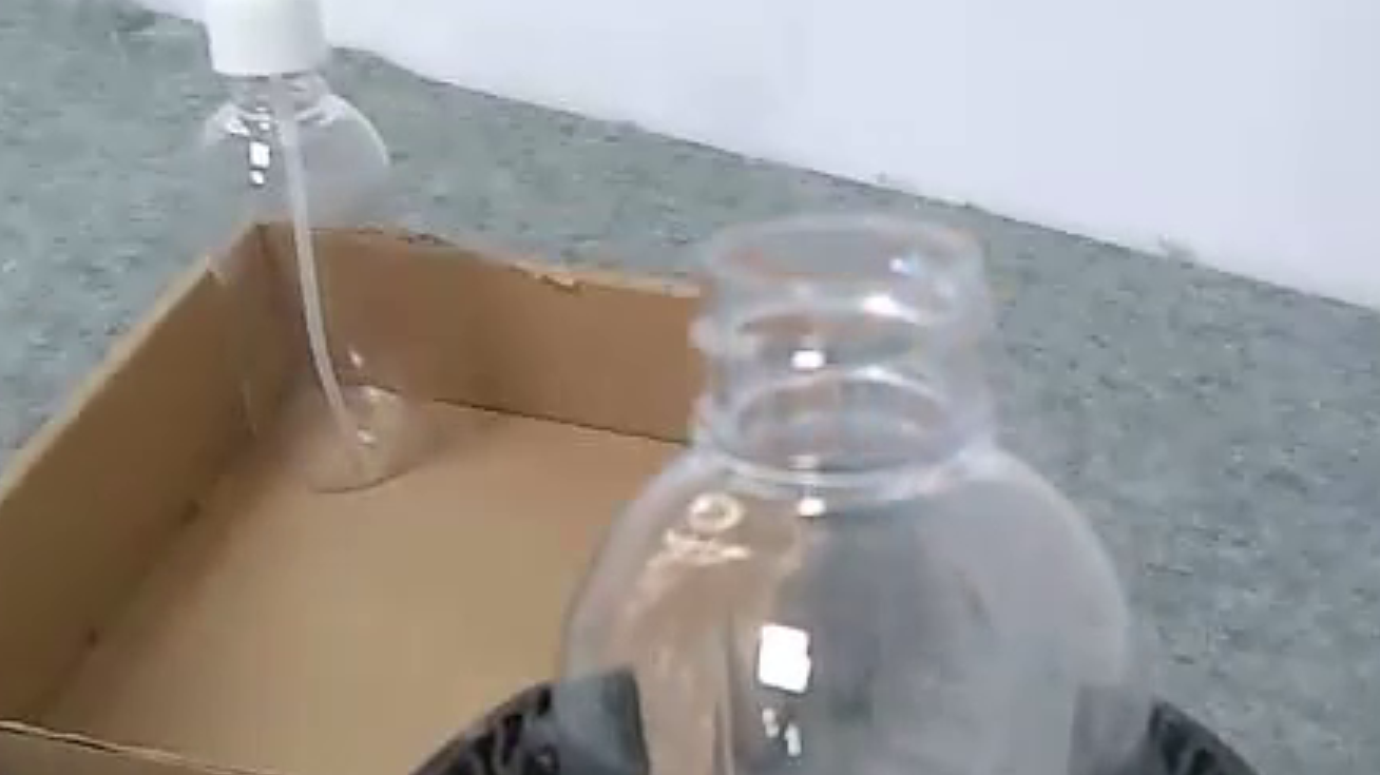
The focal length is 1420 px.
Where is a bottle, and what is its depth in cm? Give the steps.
Position in the image: (311, 162)
Edges: (242, 190), (385, 149)
Span in pixels = √((385 − 242)² + (190 − 149)²) = 149 px
Physical span ≈ 3.2 cm
Distance from the camera = focal length × physical span / span in pixels = 1420 × 3.2 / 149 = 30.5 cm
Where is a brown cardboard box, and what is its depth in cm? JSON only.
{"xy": [197, 653], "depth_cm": 32.2}
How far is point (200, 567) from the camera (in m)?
0.341
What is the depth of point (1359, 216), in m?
0.458
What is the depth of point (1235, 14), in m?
0.432
